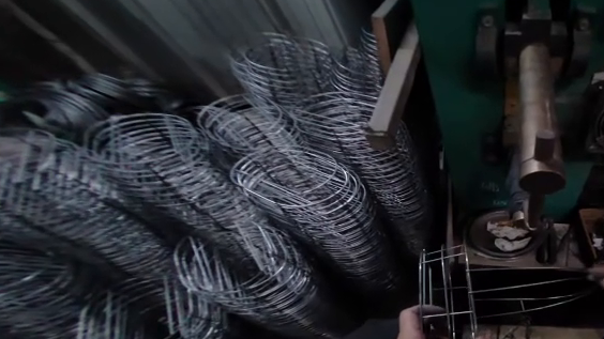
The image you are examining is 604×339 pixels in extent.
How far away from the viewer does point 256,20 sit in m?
1.419

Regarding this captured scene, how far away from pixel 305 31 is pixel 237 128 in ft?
2.167

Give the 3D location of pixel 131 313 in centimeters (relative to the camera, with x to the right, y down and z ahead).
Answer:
(-27.3, 34.0, 79.1)

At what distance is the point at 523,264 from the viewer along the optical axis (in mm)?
709

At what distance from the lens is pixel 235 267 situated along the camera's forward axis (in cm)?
80.2

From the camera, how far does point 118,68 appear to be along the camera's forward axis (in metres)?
1.778

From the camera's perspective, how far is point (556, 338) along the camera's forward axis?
1.919ft

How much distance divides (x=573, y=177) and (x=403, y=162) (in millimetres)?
415

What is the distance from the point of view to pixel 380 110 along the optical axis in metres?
0.460

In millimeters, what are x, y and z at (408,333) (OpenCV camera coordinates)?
(80, 208, 307)

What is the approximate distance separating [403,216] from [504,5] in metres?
0.562

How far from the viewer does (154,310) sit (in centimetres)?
84.8

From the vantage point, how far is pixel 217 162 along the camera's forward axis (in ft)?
2.534

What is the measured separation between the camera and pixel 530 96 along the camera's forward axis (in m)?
0.316

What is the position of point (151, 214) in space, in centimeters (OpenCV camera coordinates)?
(-25.7, 12.6, 89.8)
